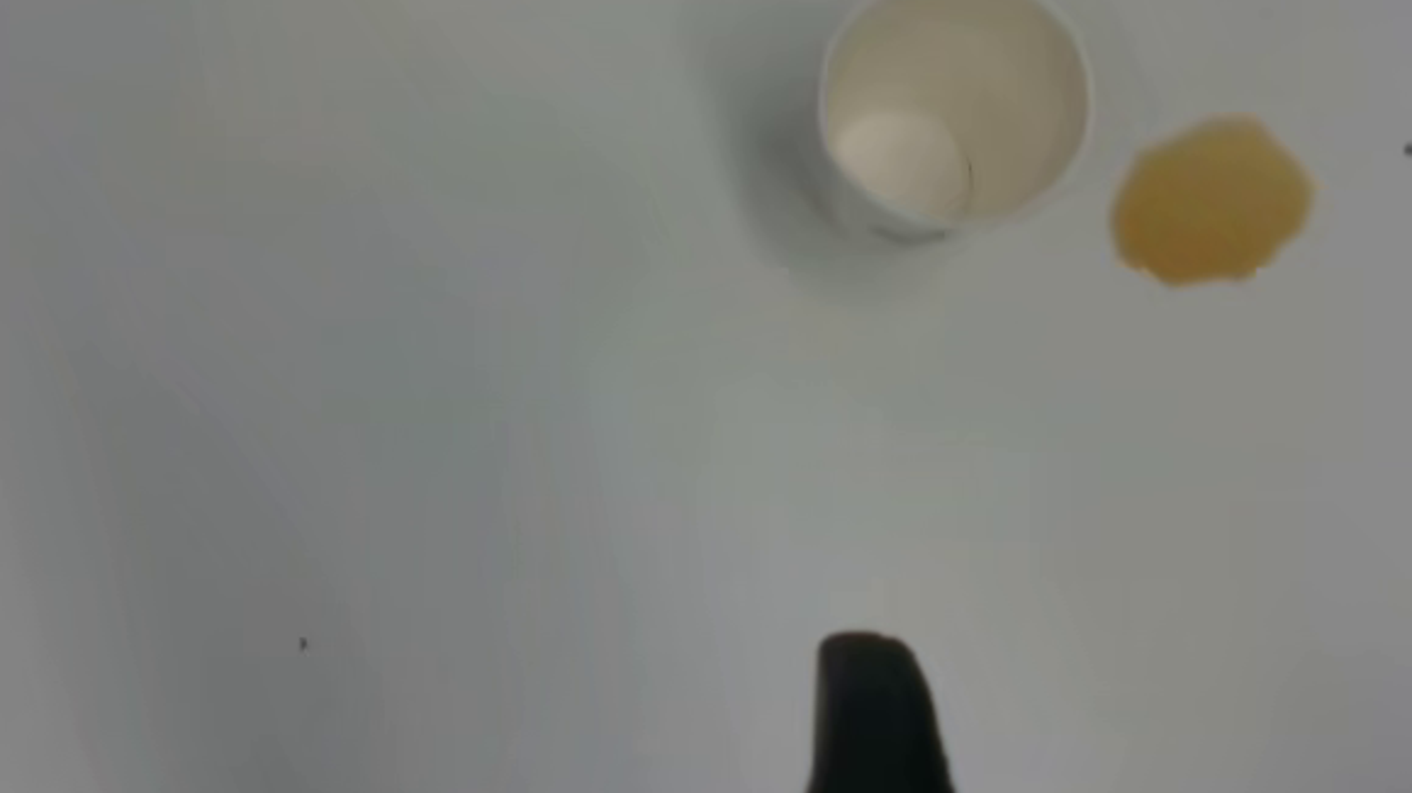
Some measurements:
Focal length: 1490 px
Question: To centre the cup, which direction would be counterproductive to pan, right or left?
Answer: left

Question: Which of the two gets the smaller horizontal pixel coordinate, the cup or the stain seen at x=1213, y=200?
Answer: the cup

